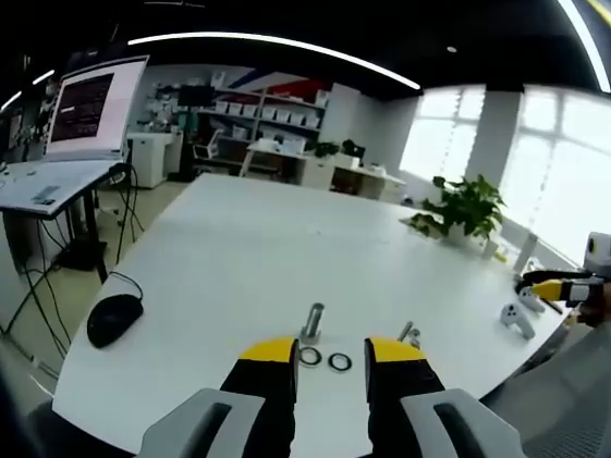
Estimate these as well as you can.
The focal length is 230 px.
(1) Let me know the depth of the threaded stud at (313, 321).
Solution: 0.31 m
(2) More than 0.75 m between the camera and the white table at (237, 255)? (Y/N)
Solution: N
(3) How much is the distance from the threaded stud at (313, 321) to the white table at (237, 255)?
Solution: 0.26 m
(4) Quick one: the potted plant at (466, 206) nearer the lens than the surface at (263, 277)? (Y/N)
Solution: N
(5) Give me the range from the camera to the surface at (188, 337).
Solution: 0.27 m
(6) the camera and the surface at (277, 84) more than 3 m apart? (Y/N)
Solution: Y
